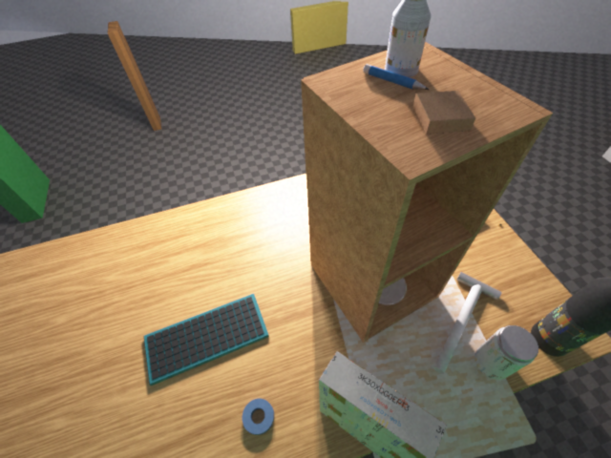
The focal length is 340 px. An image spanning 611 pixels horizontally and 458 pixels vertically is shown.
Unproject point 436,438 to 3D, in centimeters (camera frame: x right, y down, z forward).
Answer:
(18.8, 30.0, 48.2)

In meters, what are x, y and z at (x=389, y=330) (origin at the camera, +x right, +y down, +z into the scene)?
(0.215, 0.262, 0.867)

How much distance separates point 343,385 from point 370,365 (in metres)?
0.316

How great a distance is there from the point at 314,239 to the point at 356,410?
1.378 ft

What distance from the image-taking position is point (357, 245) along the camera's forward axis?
2.036 feet

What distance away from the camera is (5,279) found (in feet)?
3.314

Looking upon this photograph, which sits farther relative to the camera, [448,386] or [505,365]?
[448,386]

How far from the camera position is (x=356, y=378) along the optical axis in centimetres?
53.5

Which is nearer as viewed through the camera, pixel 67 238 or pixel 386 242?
pixel 386 242

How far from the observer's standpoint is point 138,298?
95.4 centimetres

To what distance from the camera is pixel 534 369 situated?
0.798 metres

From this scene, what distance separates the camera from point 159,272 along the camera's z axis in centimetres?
100.3

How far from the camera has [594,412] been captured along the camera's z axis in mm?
1351

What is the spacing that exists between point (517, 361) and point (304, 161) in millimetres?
1854

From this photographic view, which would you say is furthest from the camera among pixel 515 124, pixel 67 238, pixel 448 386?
pixel 67 238

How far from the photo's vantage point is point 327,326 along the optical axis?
0.881m

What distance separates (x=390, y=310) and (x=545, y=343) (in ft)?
1.186

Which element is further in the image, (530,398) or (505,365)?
(530,398)

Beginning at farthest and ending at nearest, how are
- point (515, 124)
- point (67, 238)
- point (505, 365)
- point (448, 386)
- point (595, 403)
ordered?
point (595, 403), point (67, 238), point (448, 386), point (505, 365), point (515, 124)

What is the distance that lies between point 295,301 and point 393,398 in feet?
1.467

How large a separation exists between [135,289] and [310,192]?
24.17 inches

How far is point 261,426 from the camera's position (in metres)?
0.733

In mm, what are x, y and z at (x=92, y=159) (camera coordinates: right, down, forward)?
(-1541, -500, 2429)
